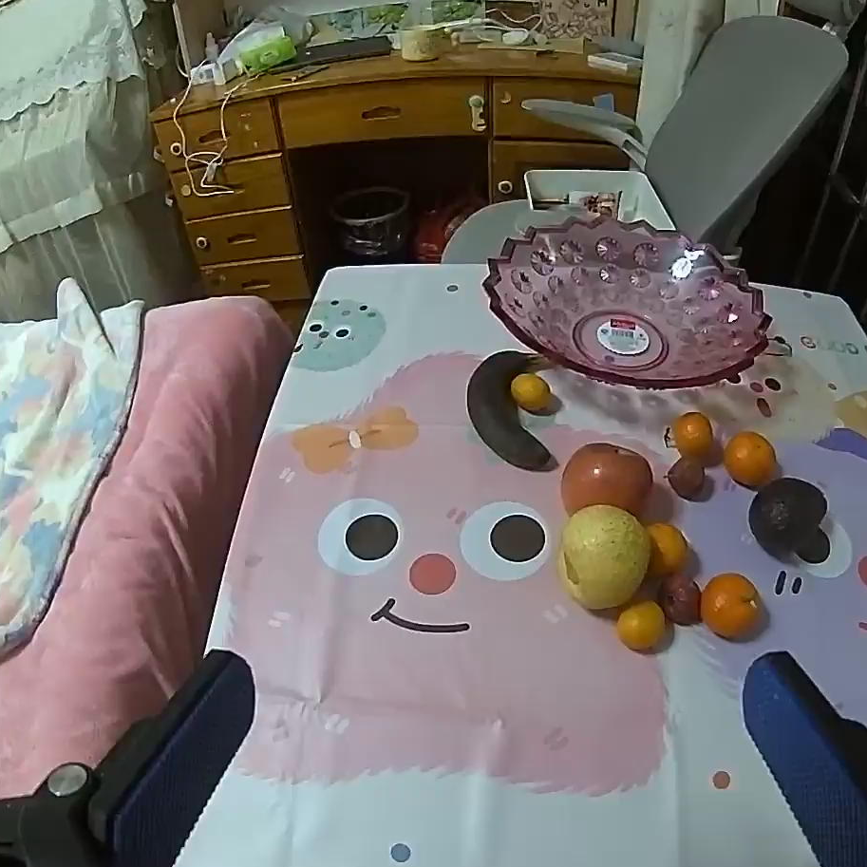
Would getting the red apple at column 606, row 478 to the grey office chair at column 744, row 124 involve moving it closer to the camera or farther from the camera?
Farther
Toward the cartoon-face cloth at column 459, row 704 in the image: is the blackened banana at column 501, row 424 moved up or down?
Down
The yellow pear at column 603, row 556: which way does the grey office chair at column 744, row 124 have to move to get there, right or left?
Left
Determine whether the blackened banana at column 501, row 424 is down or up from the yellow pear at column 603, row 556 in the image.
Up
Thinking about the dark avocado at column 786, row 516, would the grey office chair at column 744, row 124 need to go farther away from the camera or closer to the camera to end up in the same spot?
Closer
